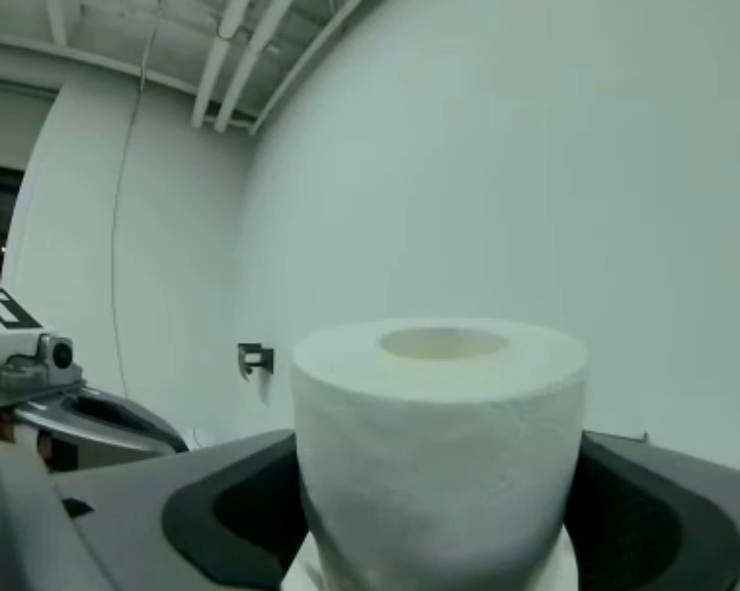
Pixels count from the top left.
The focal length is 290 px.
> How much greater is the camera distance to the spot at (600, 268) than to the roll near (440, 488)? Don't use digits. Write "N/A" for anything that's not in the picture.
Twenty-one centimetres.
